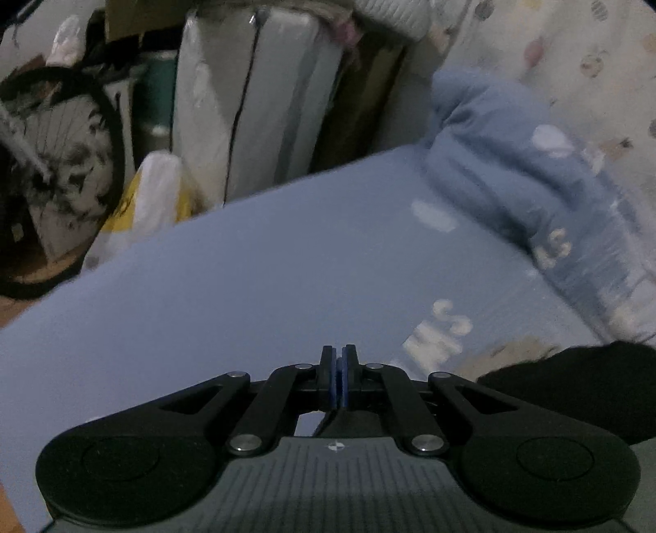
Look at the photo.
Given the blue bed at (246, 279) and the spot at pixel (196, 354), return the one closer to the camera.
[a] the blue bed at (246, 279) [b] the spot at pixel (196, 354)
b
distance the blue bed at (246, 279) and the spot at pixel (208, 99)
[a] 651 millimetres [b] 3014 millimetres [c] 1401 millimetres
a
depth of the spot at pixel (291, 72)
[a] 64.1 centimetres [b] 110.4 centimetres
a
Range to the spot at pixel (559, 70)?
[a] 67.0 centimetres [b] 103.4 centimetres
a
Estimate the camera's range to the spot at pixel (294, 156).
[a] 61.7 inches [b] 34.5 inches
b
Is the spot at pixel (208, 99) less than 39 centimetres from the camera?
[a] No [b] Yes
a
